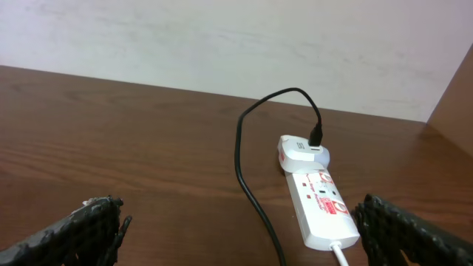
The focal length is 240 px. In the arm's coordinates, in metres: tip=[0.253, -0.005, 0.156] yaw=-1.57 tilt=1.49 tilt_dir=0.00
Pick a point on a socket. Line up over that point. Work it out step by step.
Socket: pixel (321, 207)
Where the gripper would land: below the picture
Offset right in the picture ≈ 0.120 m
Offset up in the picture ≈ 0.143 m
Picture right, in the arm's axes = (cos(yaw), sin(yaw)) = (cos(-1.57), sin(-1.57)) = (0.001, -1.000)
Picture up, in the arm's axes = (-sin(yaw), cos(yaw)) = (1.000, 0.001)
Move = offset right * picture right + offset up * picture up = 0.120 * (0.001, -1.000) + 0.143 * (1.000, 0.001) = (0.143, -0.120) m
New position = tip + move = (0.253, -0.005) + (0.143, -0.120) = (0.396, -0.125) m
Distance to move = sqrt(0.143^2 + (-0.120)^2) = 0.187 m
Already lined up (within 0.02 m)? 0.187 >= 0.02, so no
